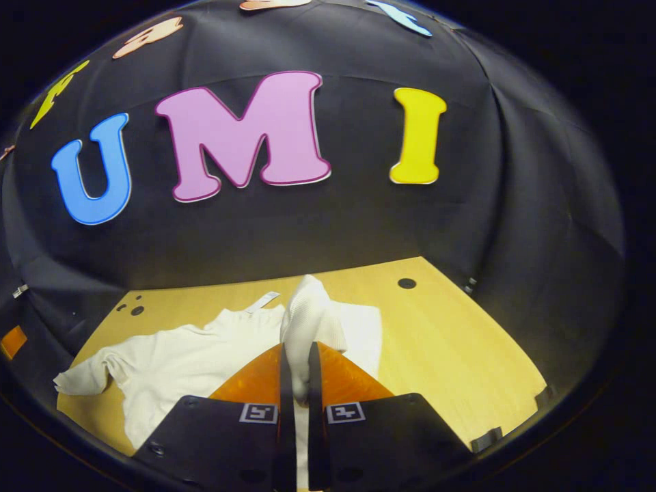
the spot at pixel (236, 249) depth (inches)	22
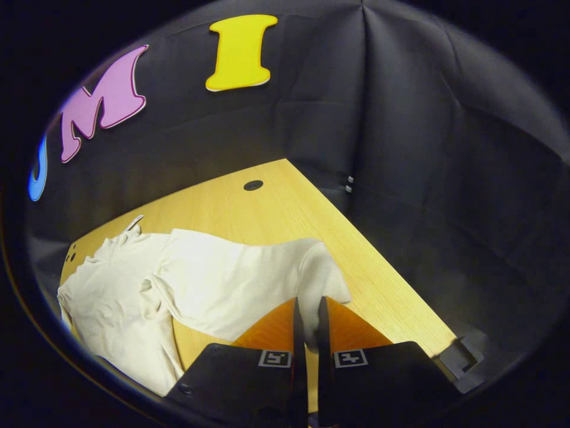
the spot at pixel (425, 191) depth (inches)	16
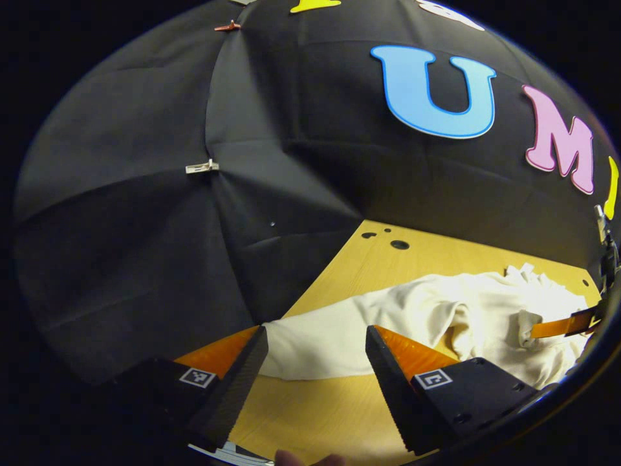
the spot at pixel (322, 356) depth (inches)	9
